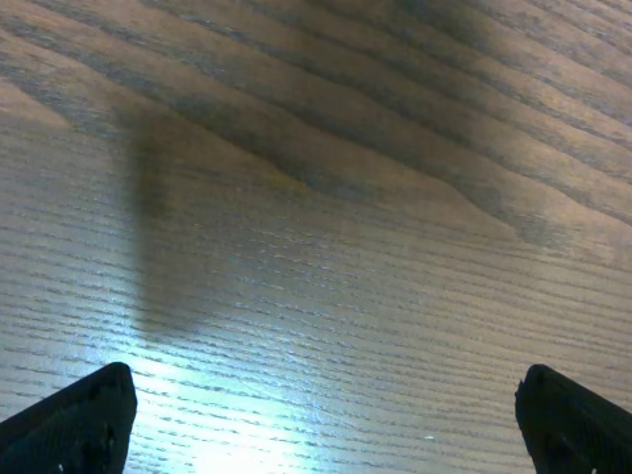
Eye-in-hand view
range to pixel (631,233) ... 17.2cm
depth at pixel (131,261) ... 14.2cm
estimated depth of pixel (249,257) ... 14.8cm
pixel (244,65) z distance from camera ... 14.1cm
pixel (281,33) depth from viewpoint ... 14.2cm
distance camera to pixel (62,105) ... 13.4cm
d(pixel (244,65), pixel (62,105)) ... 5.8cm
